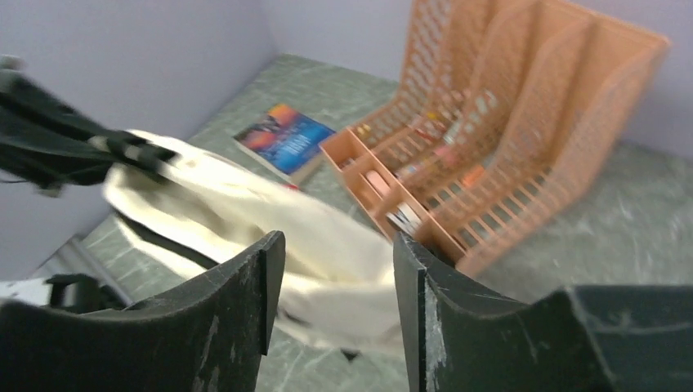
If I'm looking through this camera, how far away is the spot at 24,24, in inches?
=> 23.5 in
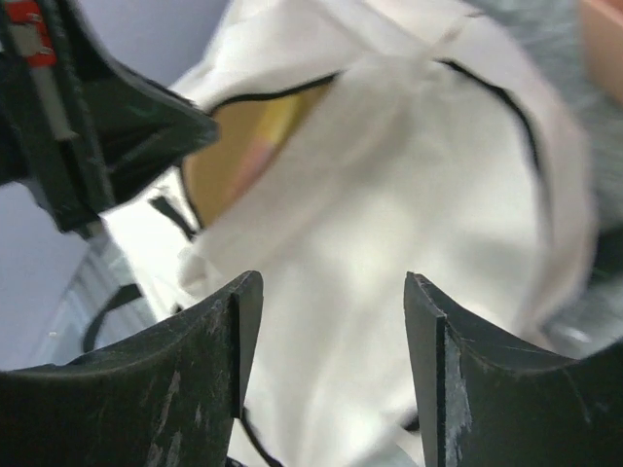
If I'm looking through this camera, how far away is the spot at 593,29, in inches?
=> 8.5 in
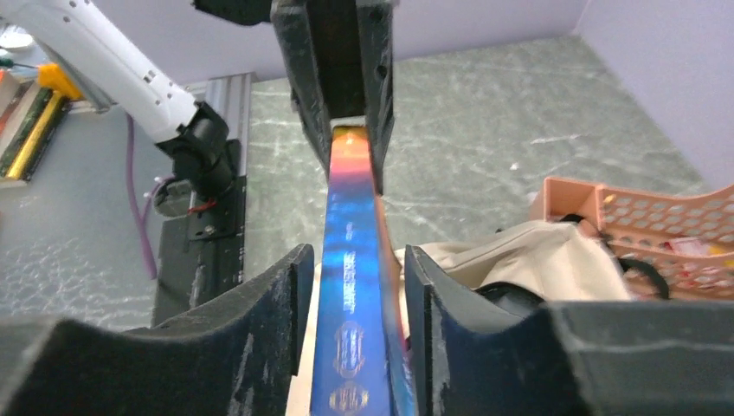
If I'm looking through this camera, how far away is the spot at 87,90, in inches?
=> 28.1 in
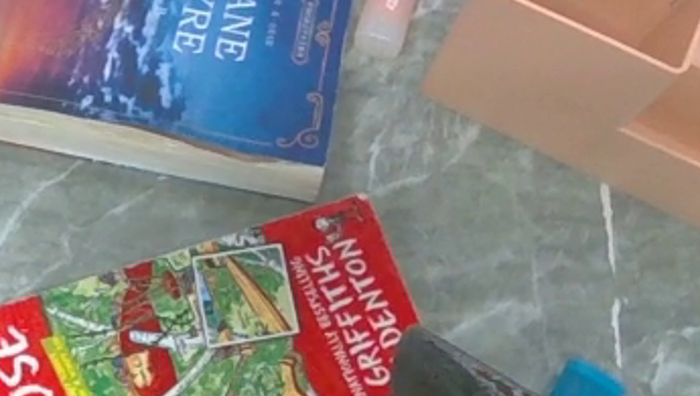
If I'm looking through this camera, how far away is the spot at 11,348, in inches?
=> 13.0 in
